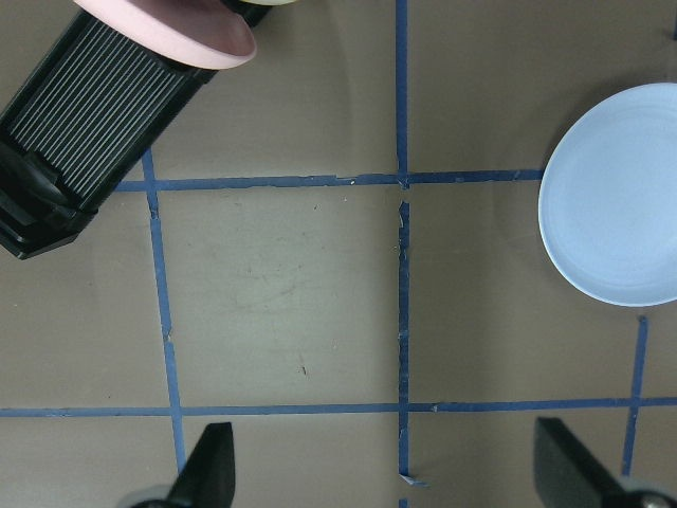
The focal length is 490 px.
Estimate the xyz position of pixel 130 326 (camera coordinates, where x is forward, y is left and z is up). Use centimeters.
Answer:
(50.2, 21.6, -7.2)

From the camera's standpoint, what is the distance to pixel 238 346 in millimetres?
506

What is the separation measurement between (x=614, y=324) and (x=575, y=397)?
3.40 inches

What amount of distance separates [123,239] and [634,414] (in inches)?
21.81

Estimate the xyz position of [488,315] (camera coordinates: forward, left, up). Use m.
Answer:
(0.494, -0.148, -0.060)

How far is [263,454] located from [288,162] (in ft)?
1.030

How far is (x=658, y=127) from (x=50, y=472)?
0.715 meters

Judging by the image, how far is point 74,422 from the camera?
52.8 cm

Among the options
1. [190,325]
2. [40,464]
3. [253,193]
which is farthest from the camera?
[40,464]

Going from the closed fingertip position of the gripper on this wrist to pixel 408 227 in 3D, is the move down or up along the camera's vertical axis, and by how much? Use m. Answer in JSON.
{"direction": "up", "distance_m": 0.086}

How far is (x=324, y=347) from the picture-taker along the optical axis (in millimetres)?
505

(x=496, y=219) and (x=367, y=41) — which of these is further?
(x=496, y=219)

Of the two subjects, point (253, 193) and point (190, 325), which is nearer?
point (253, 193)

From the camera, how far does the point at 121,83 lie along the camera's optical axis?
0.436 meters

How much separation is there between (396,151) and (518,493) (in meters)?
0.395

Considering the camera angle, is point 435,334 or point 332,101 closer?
point 332,101

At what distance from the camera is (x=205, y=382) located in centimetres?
51.5

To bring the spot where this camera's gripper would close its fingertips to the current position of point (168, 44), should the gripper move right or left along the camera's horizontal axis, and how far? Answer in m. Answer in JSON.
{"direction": "left", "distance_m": 0.116}

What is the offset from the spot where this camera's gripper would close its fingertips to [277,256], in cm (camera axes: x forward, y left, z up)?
(32.3, 7.5, 5.7)

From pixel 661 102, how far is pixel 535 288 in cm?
19.9

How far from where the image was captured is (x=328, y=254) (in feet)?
1.582

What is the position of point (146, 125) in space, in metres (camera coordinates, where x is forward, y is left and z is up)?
(0.443, 0.176, 0.118)

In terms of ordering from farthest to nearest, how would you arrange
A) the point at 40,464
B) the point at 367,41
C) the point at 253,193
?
1. the point at 40,464
2. the point at 253,193
3. the point at 367,41

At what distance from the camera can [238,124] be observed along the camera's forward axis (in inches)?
17.94

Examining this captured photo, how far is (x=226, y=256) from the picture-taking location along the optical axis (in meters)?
0.484

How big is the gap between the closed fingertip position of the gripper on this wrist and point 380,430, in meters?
0.387

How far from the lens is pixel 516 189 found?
0.466 metres
